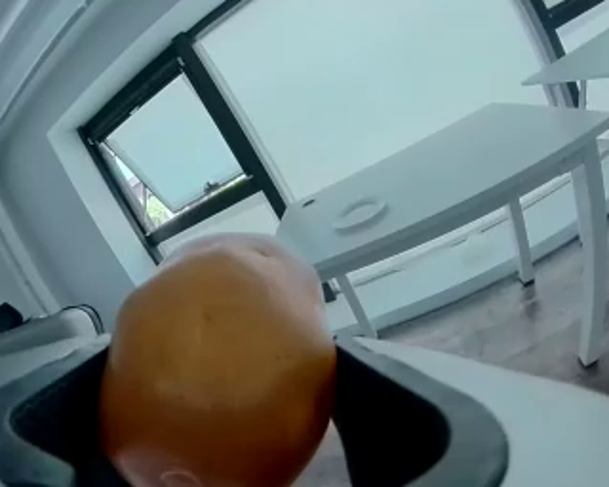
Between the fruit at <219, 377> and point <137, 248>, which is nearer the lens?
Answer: fruit at <219, 377>
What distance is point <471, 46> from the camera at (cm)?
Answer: 117.4
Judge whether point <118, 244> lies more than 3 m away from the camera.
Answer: nope
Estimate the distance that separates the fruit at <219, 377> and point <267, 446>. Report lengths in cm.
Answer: 2.8
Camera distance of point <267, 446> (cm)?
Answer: 8.3
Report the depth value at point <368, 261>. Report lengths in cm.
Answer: 68.9
